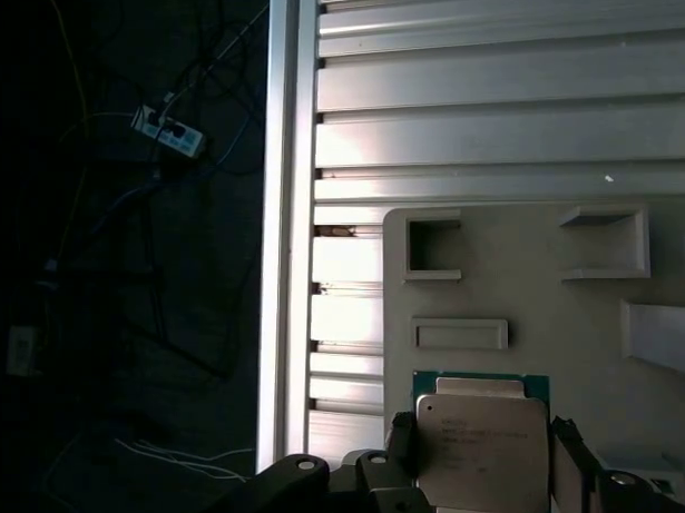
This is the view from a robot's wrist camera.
What's the depth of the cpu at (483, 437) in this frame in inches? A rough figure will do. Digits only.
Answer: 5
Find how much deeper pixel (606, 41) is than pixel (390, 493) in this image. Answer in inches. A rough figure will do. Digits only.
Answer: 7
Of pixel (535, 23) and pixel (168, 446), which one is farther from the camera?
Answer: pixel (168, 446)
depth from camera for pixel (558, 485)
Answer in inches. A rough figure will do. Digits only.
Answer: 5
Pixel (85, 92) is how far from the camera in inches? A rough figure will do. Digits only.
Answer: 54
